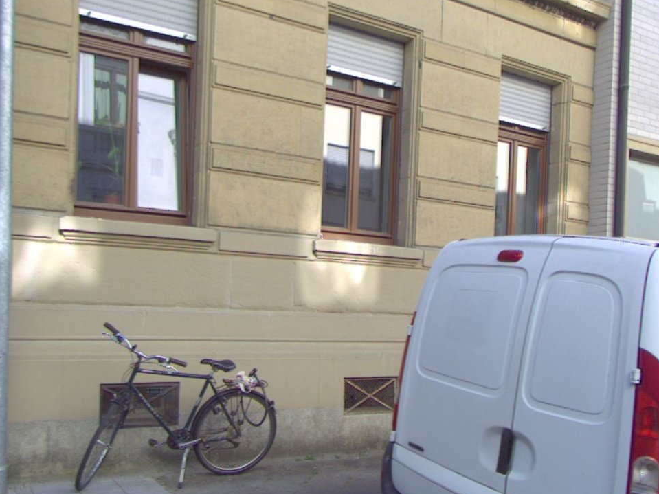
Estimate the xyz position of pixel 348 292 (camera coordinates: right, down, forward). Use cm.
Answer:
(18, 42, 648)

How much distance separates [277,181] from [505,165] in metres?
3.26

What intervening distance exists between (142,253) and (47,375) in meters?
1.19

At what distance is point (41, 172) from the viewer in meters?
4.96

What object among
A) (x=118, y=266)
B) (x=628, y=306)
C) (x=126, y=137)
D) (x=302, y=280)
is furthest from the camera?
(x=302, y=280)

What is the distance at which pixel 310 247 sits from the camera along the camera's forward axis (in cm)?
625

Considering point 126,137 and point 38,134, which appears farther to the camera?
point 126,137

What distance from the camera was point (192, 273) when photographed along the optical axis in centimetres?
566

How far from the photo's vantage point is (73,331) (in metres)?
5.04

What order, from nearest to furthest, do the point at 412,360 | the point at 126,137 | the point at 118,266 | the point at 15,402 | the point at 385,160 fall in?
1. the point at 412,360
2. the point at 15,402
3. the point at 118,266
4. the point at 126,137
5. the point at 385,160

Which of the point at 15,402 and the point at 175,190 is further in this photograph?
the point at 175,190

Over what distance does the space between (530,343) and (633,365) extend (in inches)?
16.7

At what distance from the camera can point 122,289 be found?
17.4 feet

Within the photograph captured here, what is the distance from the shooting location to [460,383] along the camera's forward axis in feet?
10.1

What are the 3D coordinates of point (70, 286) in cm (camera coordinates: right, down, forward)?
(-199, 29, 508)

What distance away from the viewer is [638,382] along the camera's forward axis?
2.45 metres

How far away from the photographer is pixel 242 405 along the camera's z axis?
5.16 metres

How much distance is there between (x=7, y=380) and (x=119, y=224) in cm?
139

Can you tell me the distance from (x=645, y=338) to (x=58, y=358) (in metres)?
3.99

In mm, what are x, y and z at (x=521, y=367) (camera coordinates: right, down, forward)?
(791, 480, 2802)

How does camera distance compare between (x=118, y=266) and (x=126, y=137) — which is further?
(x=126, y=137)

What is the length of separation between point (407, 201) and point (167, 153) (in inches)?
95.2

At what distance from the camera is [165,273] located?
550 centimetres
